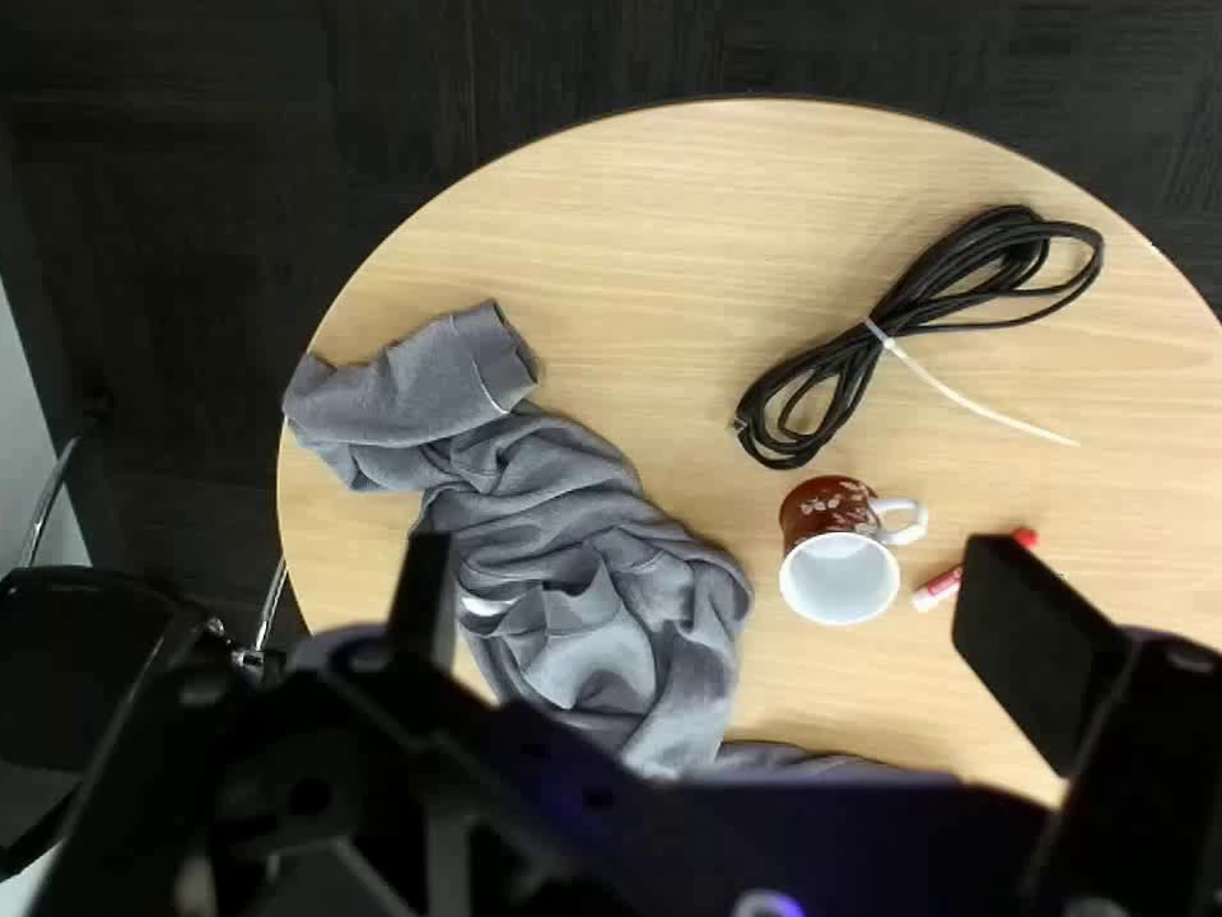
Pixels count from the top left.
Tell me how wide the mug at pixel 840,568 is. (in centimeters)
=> Roughly 9.8 centimeters.
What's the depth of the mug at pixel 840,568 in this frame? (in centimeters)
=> Roughly 81.9 centimeters.
